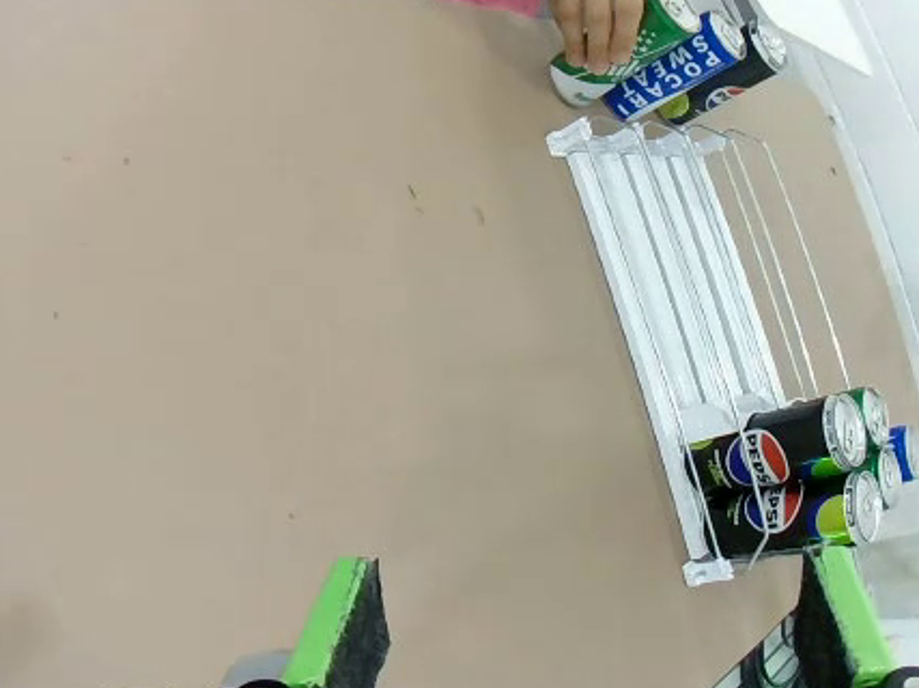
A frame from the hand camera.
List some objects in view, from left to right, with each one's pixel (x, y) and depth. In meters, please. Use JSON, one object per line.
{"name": "white wire rack", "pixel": [670, 211], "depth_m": 0.692}
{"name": "blue soda can", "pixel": [719, 46], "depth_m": 0.600}
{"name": "black soda can", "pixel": [765, 56], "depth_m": 0.654}
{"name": "black soda can", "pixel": [795, 517], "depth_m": 0.527}
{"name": "black soda can", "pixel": [833, 428], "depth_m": 0.503}

